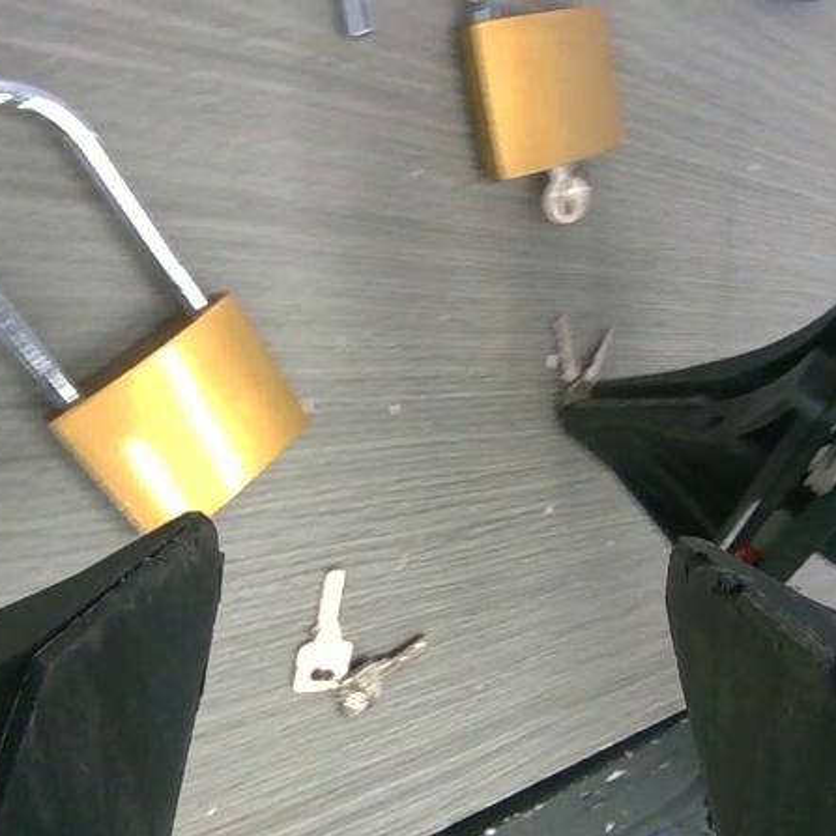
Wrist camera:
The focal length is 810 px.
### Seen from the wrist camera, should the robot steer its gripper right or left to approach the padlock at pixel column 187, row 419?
left

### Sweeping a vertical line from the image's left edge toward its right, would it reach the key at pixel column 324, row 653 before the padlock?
no

